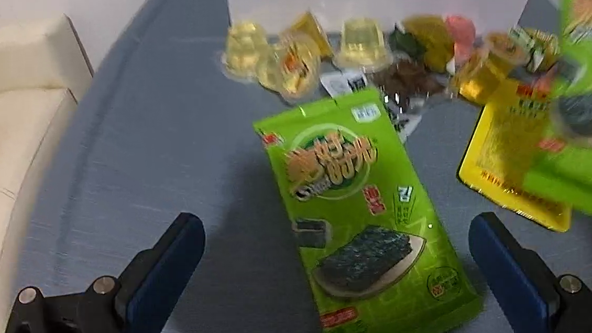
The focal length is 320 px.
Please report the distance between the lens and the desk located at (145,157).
around 180 mm

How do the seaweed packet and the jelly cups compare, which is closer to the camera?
the seaweed packet

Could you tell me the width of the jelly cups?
around 38 mm

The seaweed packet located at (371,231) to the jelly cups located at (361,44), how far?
around 140 mm

